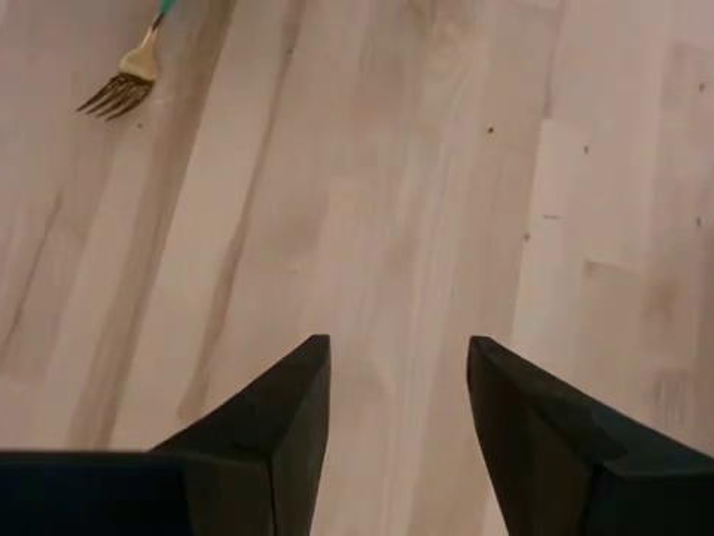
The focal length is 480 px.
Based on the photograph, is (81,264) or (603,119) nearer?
(81,264)

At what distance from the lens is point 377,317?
1.037 feet

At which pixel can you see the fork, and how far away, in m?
[124,81], 0.320 m

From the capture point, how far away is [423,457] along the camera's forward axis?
1.001ft

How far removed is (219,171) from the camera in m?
0.319

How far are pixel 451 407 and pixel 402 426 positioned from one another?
0.035 meters

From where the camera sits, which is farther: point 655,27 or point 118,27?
point 655,27

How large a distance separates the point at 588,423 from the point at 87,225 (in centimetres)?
31.5

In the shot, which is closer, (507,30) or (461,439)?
(461,439)

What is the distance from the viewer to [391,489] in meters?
0.300

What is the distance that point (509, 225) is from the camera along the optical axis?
0.339 metres

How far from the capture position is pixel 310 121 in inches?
13.08

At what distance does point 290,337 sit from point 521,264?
6.54 inches

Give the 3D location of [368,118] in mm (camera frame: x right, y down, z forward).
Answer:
(8, -105, 338)

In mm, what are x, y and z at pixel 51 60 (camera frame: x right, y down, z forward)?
(-203, -138, 317)

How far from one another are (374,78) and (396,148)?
0.178 ft

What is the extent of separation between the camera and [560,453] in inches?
2.68

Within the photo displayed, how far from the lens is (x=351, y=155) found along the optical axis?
13.08 inches
